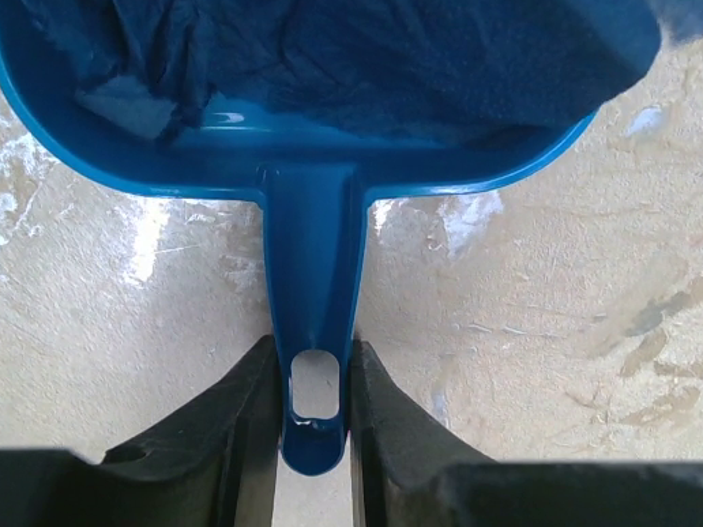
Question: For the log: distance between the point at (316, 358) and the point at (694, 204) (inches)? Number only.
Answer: 4.3

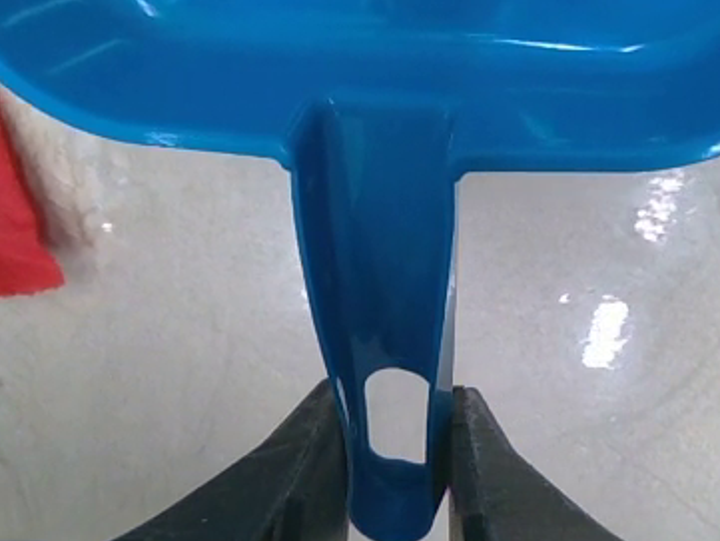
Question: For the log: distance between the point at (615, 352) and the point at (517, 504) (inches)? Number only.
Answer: 5.6

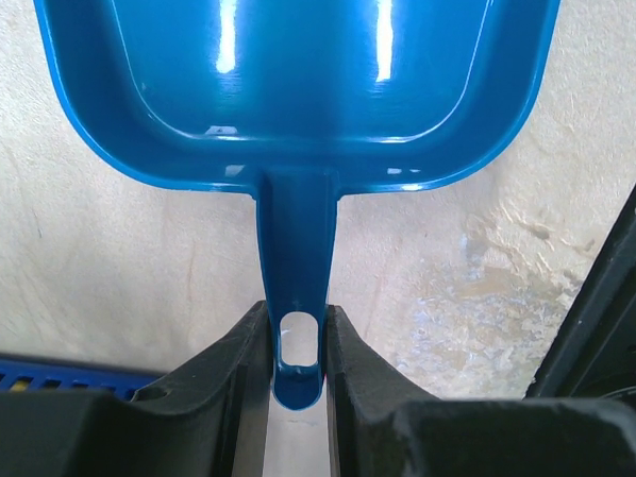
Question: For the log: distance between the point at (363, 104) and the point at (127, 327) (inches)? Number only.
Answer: 7.1

